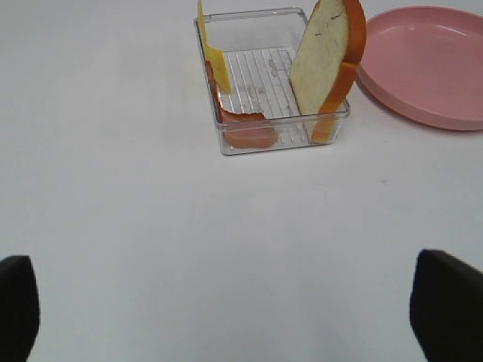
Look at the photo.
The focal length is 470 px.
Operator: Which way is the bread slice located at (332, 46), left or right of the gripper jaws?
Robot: Hmm, right.
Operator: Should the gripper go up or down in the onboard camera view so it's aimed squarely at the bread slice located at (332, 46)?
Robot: Up from the camera's view.
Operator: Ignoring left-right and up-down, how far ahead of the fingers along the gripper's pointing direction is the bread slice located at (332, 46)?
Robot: Still 34.7cm.
